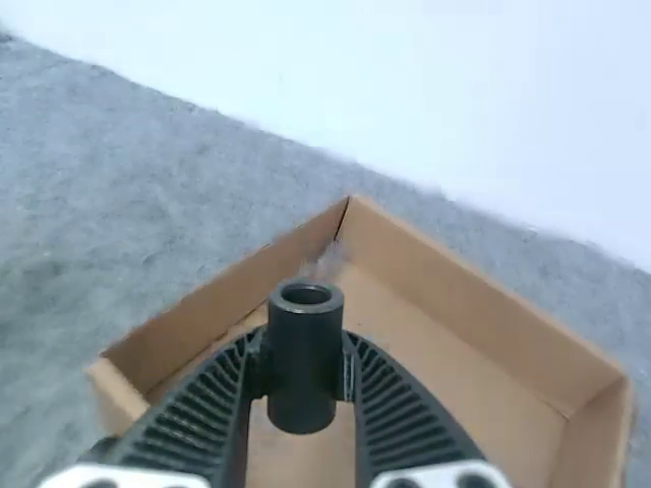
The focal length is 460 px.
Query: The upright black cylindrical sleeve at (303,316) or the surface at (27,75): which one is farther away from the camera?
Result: surface at (27,75)
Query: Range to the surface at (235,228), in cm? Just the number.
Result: 34.4
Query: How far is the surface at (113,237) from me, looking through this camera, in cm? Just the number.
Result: 31.4
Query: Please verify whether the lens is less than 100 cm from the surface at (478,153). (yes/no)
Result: Yes
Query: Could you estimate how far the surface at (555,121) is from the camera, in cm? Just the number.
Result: 37.7
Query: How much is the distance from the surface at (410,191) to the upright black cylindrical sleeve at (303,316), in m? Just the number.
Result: 0.341
